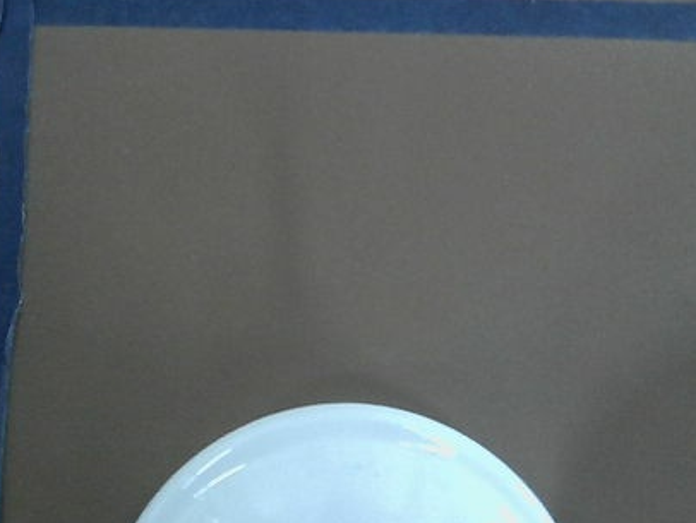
Compute the depth of the surface at x=336, y=350 in camera coordinates. Report lengths in cm. Return JSON.
Answer:
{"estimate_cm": 19.0}
For the log: distance between the surface at x=168, y=208 and the surface at x=326, y=23 in cm? Return JSON.
Answer:
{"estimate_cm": 5.9}
How far back from the lens is the surface at x=326, y=23 in cm? Return JSON.
Answer:
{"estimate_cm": 19.4}
Depth estimate for the surface at x=299, y=24, please. Report lengths in cm. Return JSON.
Answer:
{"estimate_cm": 19.4}
Find the distance between the surface at x=168, y=208 and the camera. Report lengths in cm. Return JSON.
Answer:
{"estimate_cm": 18.9}
Range to the surface at x=333, y=468 in cm? Return JSON.
Answer:
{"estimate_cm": 17.7}
